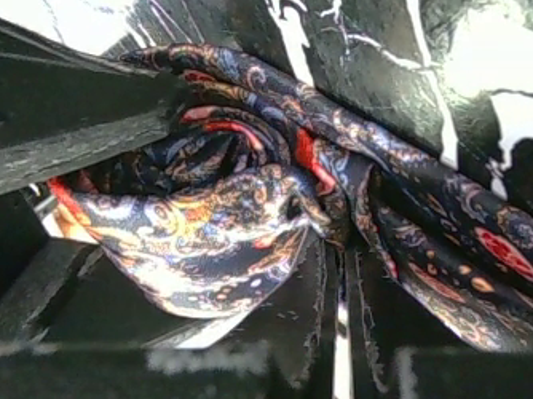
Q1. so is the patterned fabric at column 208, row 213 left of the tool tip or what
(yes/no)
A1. Yes.

